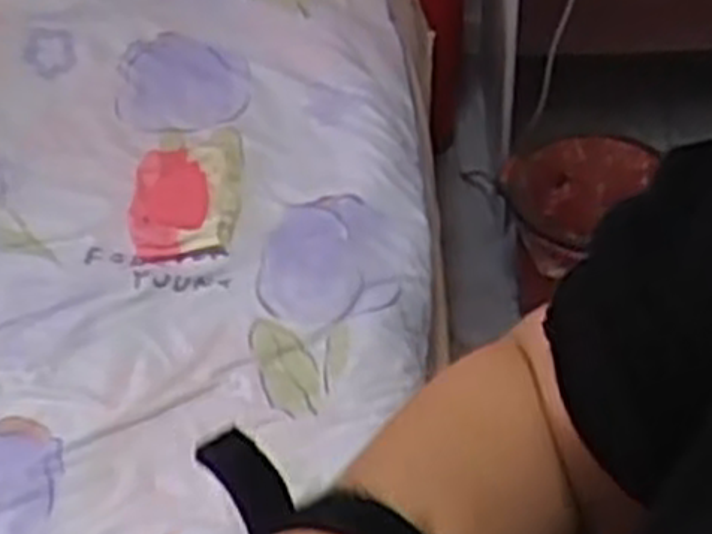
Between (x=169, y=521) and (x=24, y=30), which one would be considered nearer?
(x=169, y=521)

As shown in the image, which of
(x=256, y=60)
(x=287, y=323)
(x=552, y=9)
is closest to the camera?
(x=287, y=323)

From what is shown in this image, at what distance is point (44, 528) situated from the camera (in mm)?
1039

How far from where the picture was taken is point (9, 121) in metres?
1.441

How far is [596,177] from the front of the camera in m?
1.661

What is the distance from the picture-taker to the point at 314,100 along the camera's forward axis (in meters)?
1.386

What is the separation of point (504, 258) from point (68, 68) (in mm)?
808

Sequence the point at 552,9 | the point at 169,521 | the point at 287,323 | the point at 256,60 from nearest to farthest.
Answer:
the point at 169,521, the point at 287,323, the point at 256,60, the point at 552,9

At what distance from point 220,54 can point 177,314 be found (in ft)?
1.370

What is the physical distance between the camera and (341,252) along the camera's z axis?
3.976 ft

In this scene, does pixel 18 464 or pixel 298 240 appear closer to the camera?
pixel 18 464

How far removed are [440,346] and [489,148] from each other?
1.061 m

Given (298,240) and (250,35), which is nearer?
(298,240)

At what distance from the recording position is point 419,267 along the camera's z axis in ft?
4.154

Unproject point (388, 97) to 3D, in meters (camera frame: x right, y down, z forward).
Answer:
(0.040, -0.213, 1.427)

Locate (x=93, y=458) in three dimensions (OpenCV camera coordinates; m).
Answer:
(-0.256, 0.187, 1.091)

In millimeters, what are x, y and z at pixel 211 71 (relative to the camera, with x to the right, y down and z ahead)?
(-187, -255, 1450)

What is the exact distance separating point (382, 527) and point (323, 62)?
1.162 m

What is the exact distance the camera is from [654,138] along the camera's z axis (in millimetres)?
1773

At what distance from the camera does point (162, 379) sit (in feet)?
3.807

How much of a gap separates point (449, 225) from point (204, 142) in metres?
0.612

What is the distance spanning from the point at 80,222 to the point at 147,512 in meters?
0.410

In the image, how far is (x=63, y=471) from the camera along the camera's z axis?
108.0 cm
